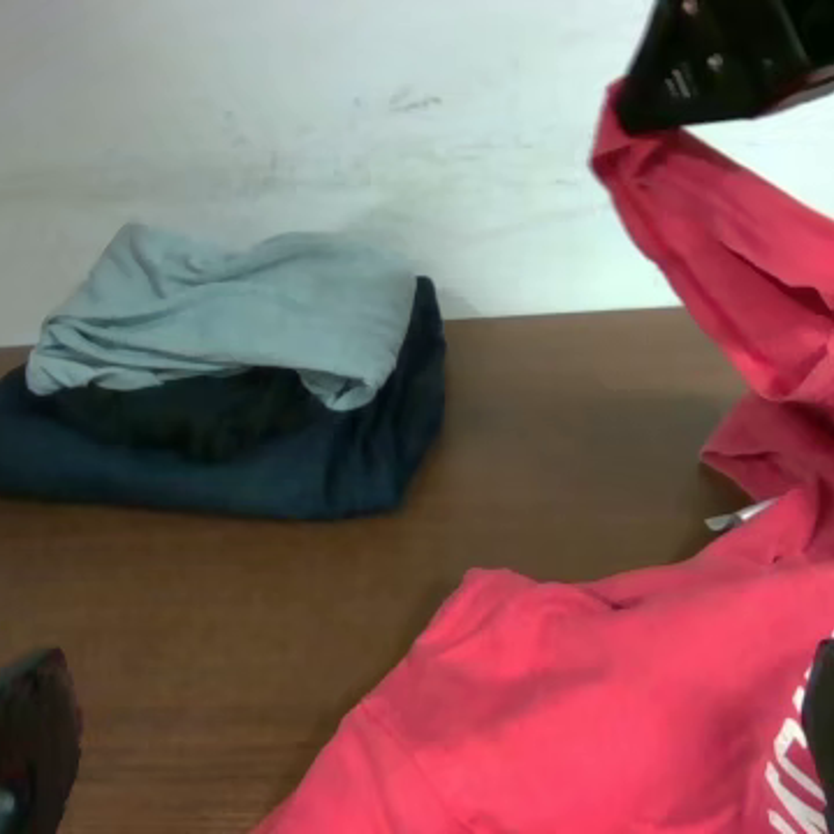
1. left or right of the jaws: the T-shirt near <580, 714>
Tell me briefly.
Right, that's it.
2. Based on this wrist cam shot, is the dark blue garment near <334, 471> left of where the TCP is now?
yes
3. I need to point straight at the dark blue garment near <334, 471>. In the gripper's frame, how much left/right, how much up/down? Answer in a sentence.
The gripper should go 5.8 cm to the left and 12.8 cm down.
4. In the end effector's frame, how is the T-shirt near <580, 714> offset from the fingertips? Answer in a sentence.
Measured from the fingertips in the gripper frame, the T-shirt near <580, 714> lies 4.7 cm to the right, 13.4 cm down and 11.8 cm forward.
